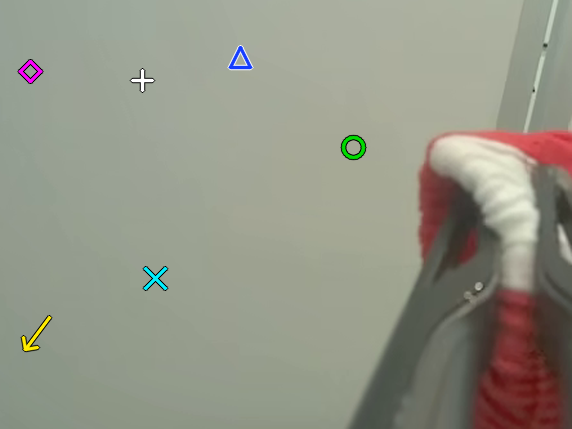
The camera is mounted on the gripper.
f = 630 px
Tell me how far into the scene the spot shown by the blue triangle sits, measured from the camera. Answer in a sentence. The spot shown by the blue triangle sits about 518 mm away.
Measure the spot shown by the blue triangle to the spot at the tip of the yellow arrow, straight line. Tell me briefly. roughly 293 mm
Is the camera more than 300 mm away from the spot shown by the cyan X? yep
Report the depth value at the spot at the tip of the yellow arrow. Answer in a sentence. I'd estimate 593 mm.
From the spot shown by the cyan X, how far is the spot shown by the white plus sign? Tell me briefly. Close to 165 mm.
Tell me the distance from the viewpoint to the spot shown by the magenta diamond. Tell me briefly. Depth: 517 mm.
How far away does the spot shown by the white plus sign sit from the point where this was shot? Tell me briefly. Depth: 522 mm.
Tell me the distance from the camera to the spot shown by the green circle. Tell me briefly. Roughly 549 mm from the viewpoint.
